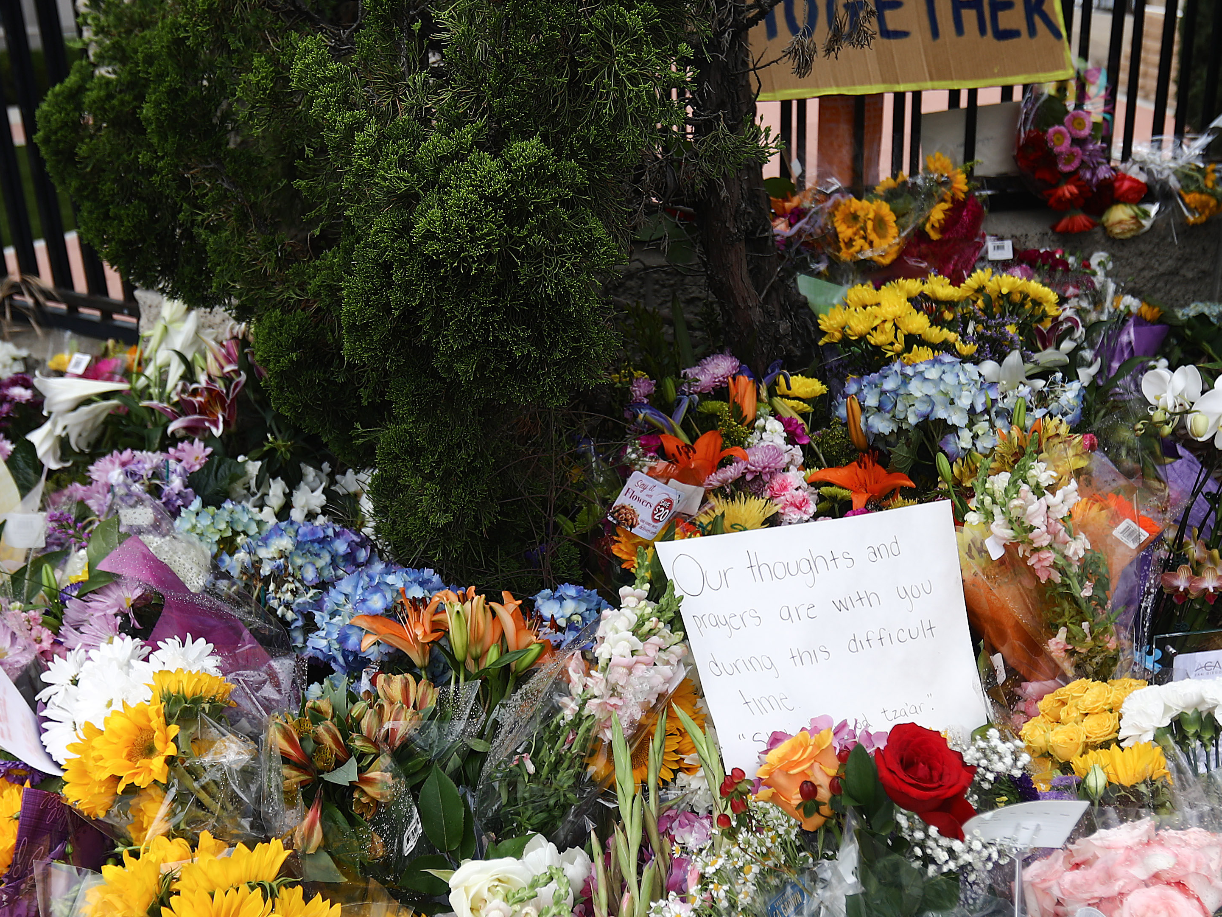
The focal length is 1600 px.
Depth-wise, which is further back, point <788, 574> or point <727, 99>?
Answer:
Point <727, 99>
Say the depth of the paper note @ <828, 626>. No need to be exact.
Answer:
1.7 meters
Which sits further from the lens, point <235, 416> or point <860, 579>?
Answer:
Point <235, 416>
How far apart, point to point, are point <727, 99> and the paper note @ <828, 626>? No need to be exact.
Answer:
0.8 meters
